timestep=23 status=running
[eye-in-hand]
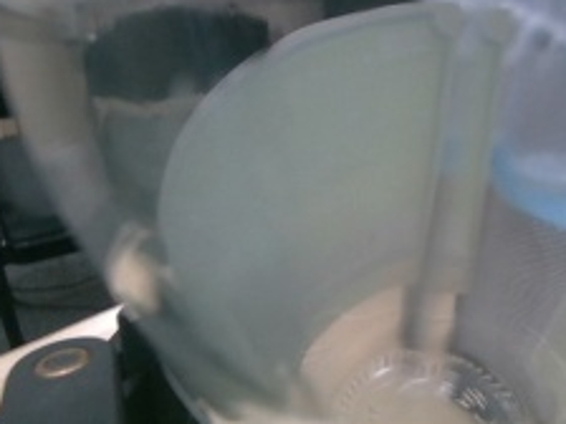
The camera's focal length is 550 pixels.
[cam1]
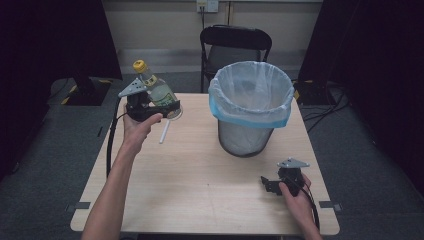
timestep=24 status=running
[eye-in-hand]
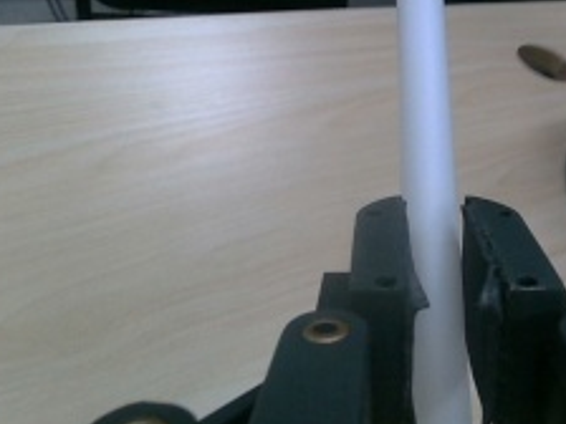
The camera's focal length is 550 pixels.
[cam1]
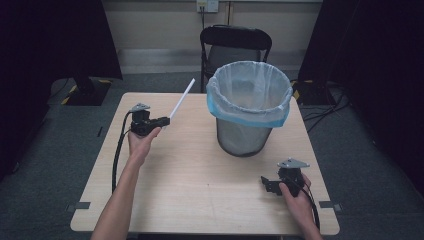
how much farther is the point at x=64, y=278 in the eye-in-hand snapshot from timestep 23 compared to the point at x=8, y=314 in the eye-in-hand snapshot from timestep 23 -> Something like 436 mm.
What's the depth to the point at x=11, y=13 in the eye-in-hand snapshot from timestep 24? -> 1403 mm, roughly.
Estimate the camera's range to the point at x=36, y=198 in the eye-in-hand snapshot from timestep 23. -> Its depth is about 1031 mm.
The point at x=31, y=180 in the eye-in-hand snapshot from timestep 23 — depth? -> Depth: 1077 mm.
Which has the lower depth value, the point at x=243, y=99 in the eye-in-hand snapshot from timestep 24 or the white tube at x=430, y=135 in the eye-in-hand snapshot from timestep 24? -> The white tube at x=430, y=135 in the eye-in-hand snapshot from timestep 24.
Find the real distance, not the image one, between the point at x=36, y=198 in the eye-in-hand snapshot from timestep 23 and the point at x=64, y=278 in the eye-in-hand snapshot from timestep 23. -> Estimated: 483 mm.
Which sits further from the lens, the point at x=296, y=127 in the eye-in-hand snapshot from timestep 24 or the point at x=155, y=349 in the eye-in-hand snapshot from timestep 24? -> The point at x=296, y=127 in the eye-in-hand snapshot from timestep 24 lies farther out.
